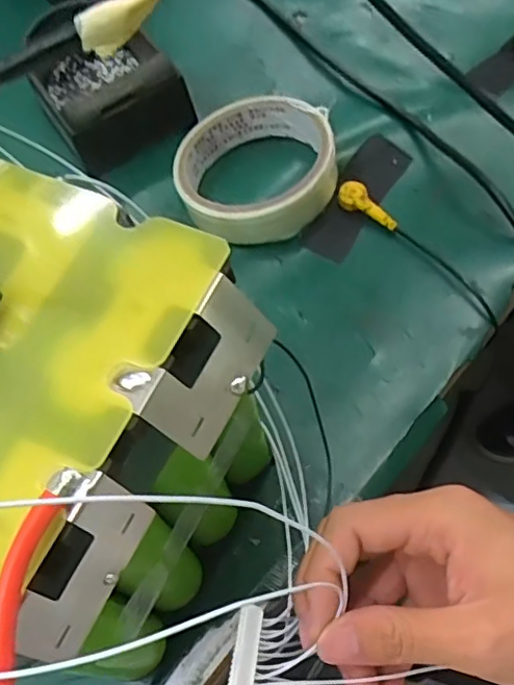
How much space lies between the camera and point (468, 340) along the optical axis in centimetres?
33.2

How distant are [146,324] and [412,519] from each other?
0.369 feet

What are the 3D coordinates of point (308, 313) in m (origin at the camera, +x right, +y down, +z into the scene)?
(0.029, -0.012, 0.355)

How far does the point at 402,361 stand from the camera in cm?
33.1

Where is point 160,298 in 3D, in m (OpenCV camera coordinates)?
(-0.027, -0.010, 0.192)

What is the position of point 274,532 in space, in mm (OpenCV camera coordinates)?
(8, 93, 291)

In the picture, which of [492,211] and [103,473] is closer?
[103,473]

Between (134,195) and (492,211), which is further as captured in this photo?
(134,195)

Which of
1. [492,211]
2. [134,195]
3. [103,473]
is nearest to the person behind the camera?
[103,473]

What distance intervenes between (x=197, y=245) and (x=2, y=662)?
4.97 inches

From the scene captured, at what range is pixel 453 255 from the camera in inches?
14.30

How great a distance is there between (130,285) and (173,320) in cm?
1.8

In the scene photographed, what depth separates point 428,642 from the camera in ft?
0.63

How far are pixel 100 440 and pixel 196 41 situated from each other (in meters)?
0.37

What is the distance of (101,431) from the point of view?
171mm

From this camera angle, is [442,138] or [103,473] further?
[442,138]

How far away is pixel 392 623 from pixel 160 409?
11.1 cm

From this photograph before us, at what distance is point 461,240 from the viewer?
36.8 cm

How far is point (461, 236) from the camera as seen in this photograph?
370mm

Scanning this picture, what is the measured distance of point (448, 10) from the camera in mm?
471

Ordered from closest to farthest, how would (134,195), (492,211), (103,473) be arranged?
(103,473), (492,211), (134,195)

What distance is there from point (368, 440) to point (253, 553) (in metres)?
0.08

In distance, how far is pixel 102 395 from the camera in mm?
176
